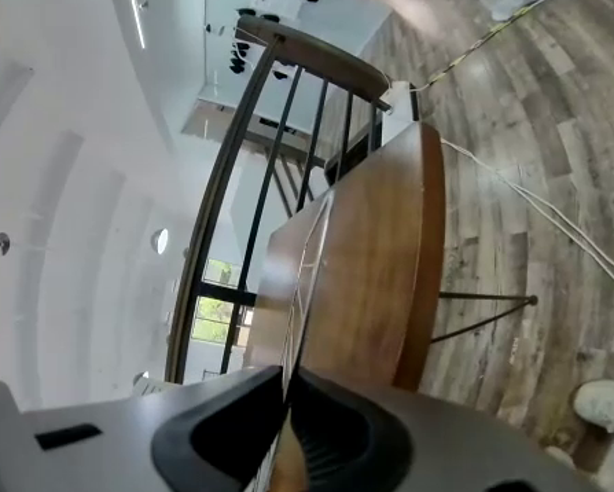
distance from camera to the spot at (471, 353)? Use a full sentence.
The distance between the lens and the spot at (471, 353) is 59.3 cm.
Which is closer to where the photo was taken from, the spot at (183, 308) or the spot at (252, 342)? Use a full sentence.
Of the spot at (183, 308) and the spot at (252, 342), the lower depth value goes to the spot at (252, 342).
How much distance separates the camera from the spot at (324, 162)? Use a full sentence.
From where the picture was taken, the spot at (324, 162) is about 267.9 cm away.
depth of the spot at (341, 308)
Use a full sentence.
The camera's distance to the spot at (341, 308) comes out to 20.0 cm.
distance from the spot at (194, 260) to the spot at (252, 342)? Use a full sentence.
The direct distance between the spot at (194, 260) and the spot at (252, 342) works out to 39.0 cm.
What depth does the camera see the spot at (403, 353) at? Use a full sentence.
The spot at (403, 353) is at a depth of 11.9 cm.
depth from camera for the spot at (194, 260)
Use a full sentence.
Relative to the camera, the spot at (194, 260) sits at a depth of 72.1 cm.
